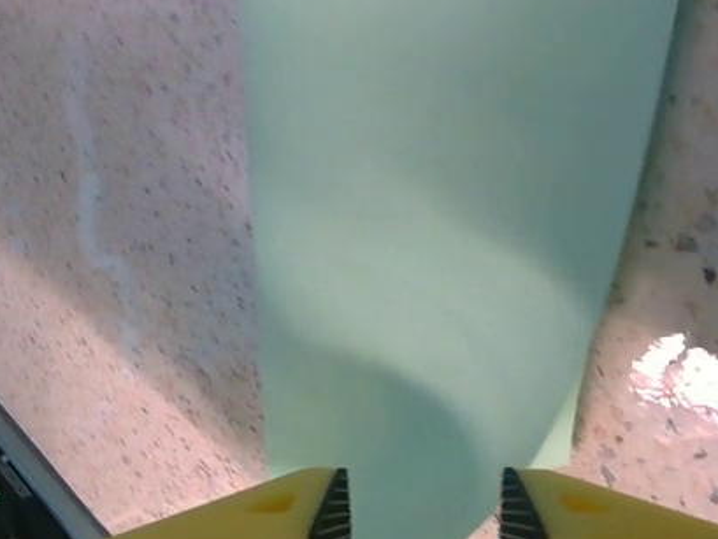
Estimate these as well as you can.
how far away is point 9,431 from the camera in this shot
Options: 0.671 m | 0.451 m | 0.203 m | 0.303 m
0.451 m
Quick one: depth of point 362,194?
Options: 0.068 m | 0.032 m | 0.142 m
0.142 m
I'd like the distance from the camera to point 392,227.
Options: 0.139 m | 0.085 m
0.139 m
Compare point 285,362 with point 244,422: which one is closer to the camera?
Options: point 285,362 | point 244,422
point 285,362
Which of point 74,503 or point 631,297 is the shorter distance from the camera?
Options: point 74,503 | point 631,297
point 631,297
